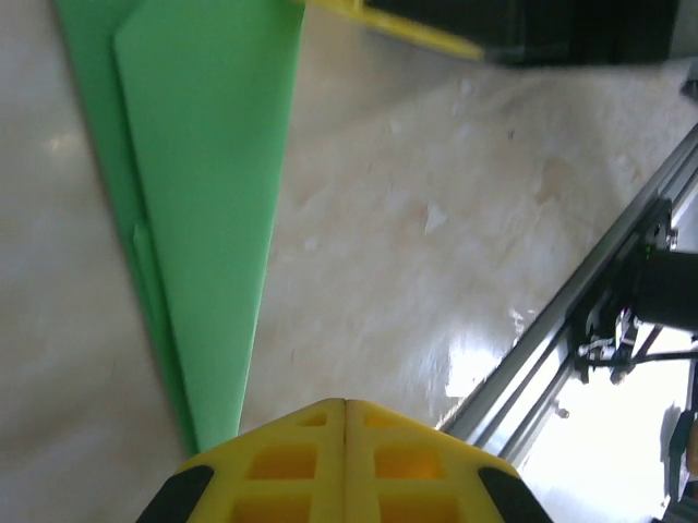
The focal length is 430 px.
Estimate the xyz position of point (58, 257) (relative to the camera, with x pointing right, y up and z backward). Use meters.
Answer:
(-0.063, 0.002, -0.094)

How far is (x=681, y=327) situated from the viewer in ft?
1.042

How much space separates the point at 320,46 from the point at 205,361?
0.328ft

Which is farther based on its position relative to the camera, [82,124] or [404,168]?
[404,168]

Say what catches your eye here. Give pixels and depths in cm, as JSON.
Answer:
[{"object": "rail", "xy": [549, 316], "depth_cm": 27.4}, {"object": "paper", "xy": [208, 196], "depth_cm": 11.4}]

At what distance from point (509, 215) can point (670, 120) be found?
286 millimetres

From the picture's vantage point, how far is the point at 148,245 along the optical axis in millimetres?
106

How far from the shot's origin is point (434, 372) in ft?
0.649

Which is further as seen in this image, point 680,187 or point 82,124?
point 680,187

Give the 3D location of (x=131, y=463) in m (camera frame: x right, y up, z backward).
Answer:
(-0.055, -0.052, -0.112)

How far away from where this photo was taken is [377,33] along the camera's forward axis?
0.145 meters

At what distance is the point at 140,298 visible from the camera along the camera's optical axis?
4.22 inches

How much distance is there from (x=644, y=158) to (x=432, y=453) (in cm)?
38.6

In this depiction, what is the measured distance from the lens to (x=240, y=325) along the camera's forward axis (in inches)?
5.00

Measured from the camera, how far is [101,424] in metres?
0.106

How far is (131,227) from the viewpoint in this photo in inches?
4.05

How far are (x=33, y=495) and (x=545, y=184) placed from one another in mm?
256

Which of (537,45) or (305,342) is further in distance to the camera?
(305,342)
